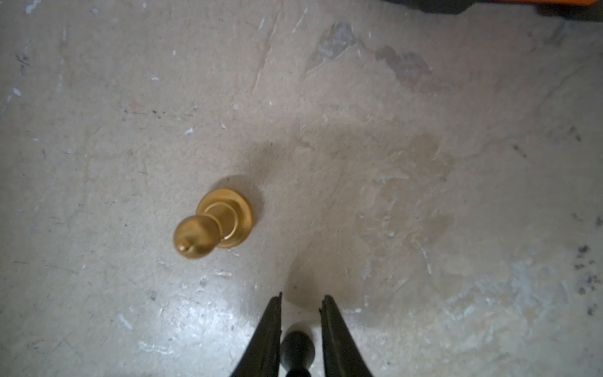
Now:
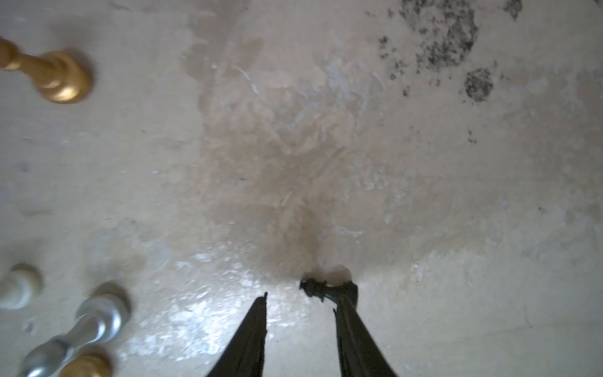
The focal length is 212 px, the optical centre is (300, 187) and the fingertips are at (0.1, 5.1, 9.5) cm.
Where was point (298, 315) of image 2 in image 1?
out of view
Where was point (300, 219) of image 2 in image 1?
out of view
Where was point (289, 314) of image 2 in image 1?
out of view
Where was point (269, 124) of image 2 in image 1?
[434, 312]
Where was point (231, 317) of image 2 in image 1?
out of view
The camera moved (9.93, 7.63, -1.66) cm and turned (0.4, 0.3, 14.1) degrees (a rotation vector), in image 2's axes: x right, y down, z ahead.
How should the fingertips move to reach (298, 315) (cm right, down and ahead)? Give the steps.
Same point in image 1: out of view, so can't triangulate
Estimated depth ~ 13.1 cm
Right of the camera ~ -0.1 cm
Down from the camera ~ 7.4 cm
From the fingertips = (right, down, depth) - fingertips = (-0.1, 7.4, 13.1) - (0.1, 5.1, 9.5) = (-0.2, 2.3, 3.6) cm
Would closing now pinch that exact spot? no
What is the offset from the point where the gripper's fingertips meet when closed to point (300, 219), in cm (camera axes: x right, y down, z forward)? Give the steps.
Same point in image 1: out of view, so can't triangulate
Estimated depth ~ 12.9 cm
Right of the camera = (x - centre x) * depth / focal length = (300 - 300) * 12.9 / 212 = 0.0 cm
Down from the camera = (y - centre y) * depth / focal length = (219 - 187) * 12.9 / 212 = 1.9 cm
From the fingertips = (right, down, depth) - fingertips = (0.0, 1.9, 12.9) - (0.1, 5.1, 9.5) = (-0.1, -3.2, 3.4) cm
Would closing now pinch that exact spot? no
